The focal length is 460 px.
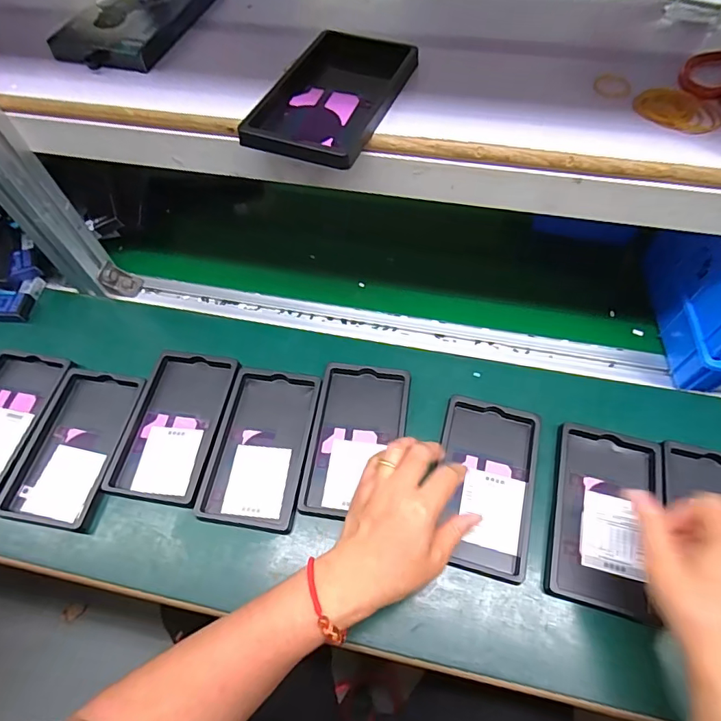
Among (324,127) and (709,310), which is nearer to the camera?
(324,127)

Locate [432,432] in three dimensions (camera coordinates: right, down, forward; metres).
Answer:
(0.074, 0.073, 0.469)

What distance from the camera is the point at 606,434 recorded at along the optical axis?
45.6cm

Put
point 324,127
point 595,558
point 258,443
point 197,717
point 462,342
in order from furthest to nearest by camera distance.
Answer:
point 462,342 > point 258,443 > point 595,558 > point 324,127 > point 197,717

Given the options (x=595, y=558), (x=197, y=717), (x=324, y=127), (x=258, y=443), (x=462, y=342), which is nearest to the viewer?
(x=197, y=717)

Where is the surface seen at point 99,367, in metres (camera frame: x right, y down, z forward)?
(-0.310, 0.008, 0.548)

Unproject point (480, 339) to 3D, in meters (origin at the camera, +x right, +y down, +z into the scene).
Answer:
(0.139, -0.024, 0.537)

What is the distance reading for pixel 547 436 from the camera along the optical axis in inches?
18.33

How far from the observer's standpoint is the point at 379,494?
364 millimetres

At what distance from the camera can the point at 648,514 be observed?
35.3 centimetres

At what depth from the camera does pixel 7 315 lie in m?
0.551

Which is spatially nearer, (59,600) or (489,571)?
(489,571)

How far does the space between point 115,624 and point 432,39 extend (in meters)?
1.289

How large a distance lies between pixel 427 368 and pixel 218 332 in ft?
0.840

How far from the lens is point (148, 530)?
0.438 meters

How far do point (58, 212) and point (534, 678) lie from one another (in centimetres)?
62.5

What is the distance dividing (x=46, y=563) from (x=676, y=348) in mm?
660

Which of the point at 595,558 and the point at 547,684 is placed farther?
the point at 595,558

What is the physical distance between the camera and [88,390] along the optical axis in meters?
0.510

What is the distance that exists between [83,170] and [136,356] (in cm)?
24.7

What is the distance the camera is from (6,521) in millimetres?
449

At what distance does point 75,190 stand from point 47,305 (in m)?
0.153

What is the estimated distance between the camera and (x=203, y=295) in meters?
0.583
